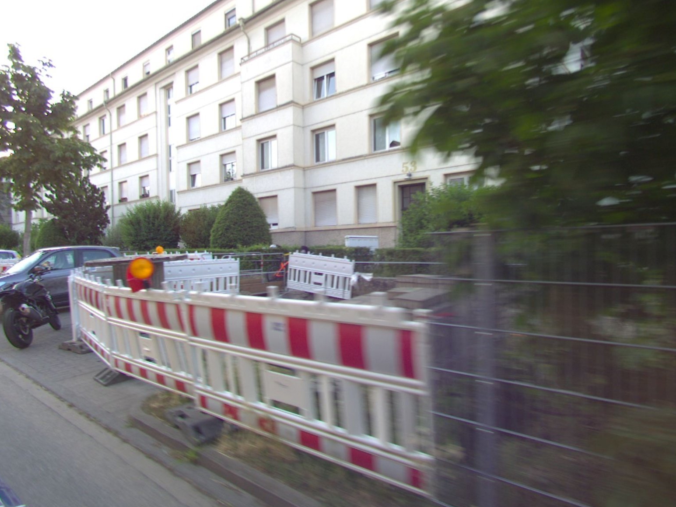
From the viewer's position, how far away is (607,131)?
1496 millimetres

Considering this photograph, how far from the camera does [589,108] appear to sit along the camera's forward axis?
1538 mm

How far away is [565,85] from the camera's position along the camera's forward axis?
5.28ft

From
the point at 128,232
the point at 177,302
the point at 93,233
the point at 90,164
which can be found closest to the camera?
the point at 177,302

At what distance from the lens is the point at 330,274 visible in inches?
441

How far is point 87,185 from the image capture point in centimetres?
3346

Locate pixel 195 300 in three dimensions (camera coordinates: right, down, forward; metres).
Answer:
(-3.19, 1.03, 9.70)

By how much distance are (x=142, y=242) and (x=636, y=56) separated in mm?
22525

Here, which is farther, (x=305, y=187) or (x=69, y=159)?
(x=305, y=187)

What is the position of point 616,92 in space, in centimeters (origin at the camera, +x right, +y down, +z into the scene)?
(93, -53, 149)

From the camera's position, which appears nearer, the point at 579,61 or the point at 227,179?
the point at 579,61

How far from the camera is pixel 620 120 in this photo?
4.93ft

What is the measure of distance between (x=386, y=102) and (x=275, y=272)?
12.1 m

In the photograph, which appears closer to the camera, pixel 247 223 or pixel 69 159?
pixel 69 159

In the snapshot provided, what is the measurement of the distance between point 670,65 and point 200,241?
21.7 metres

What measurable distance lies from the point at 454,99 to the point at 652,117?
70 centimetres

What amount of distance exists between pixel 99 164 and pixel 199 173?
16.5 meters

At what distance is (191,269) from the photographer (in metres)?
9.90

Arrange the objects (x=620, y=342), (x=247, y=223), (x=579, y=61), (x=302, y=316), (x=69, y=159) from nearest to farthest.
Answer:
(x=579, y=61) → (x=620, y=342) → (x=302, y=316) → (x=69, y=159) → (x=247, y=223)

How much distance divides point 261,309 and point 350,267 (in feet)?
9.02

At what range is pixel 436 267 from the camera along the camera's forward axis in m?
9.76

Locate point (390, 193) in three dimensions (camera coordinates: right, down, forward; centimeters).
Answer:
(222, -247, 1846)

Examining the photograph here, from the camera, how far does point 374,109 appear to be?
5.40 ft
